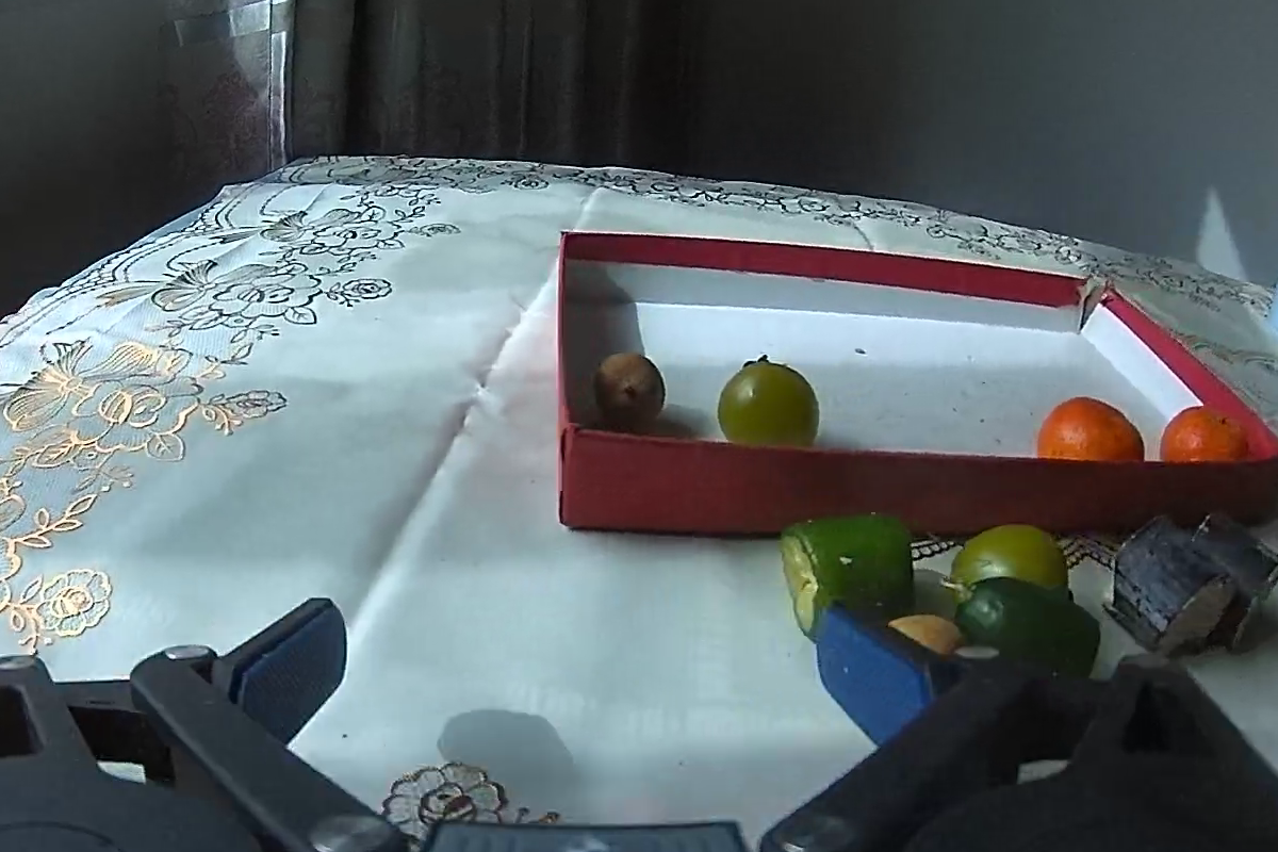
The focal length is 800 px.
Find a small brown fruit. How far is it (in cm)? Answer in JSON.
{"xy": [629, 392], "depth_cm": 27.1}
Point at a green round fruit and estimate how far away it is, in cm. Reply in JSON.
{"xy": [768, 403], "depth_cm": 25.5}
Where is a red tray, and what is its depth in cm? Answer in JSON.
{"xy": [821, 488], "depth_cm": 22.6}
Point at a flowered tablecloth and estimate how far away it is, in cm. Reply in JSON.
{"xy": [129, 435], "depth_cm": 26.4}
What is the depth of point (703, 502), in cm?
22.8
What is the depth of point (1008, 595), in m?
0.167
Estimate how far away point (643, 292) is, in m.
0.387
